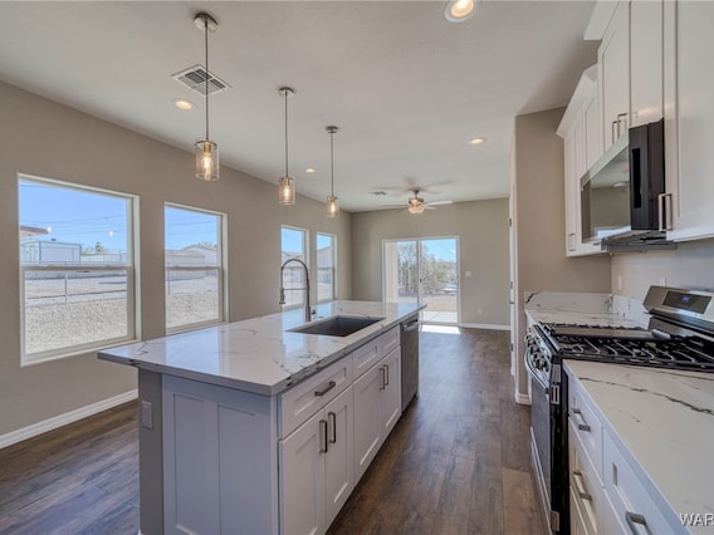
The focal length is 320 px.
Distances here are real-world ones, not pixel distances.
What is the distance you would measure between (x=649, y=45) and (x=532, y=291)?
206 centimetres

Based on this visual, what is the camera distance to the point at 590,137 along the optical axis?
2101mm

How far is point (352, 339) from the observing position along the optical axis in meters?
1.76

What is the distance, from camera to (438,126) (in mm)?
3214

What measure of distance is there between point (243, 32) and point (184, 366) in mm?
1910

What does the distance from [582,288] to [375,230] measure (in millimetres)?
5289

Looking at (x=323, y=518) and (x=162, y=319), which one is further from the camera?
(x=162, y=319)

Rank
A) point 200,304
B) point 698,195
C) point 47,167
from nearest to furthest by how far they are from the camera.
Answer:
point 698,195, point 47,167, point 200,304

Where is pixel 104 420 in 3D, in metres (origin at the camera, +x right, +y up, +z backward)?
(-2.25, -1.35, -2.74)

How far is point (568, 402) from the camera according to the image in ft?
4.33

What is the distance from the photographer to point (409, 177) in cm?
503

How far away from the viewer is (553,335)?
1716 mm

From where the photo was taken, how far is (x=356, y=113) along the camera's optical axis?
2.92 meters

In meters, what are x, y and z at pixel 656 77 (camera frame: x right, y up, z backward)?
(1.17, 0.74, -1.26)

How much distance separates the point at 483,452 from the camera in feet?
7.52

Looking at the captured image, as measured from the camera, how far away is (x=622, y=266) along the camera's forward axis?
254 cm

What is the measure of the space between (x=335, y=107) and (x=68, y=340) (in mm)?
3189

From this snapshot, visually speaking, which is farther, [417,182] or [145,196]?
[417,182]

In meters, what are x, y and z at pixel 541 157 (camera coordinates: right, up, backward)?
(1.69, 1.02, -2.96)

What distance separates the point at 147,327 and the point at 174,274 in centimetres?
69

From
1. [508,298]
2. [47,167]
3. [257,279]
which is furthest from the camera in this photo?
[508,298]

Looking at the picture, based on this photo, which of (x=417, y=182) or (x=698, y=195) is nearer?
(x=698, y=195)

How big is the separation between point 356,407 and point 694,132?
1.85 metres
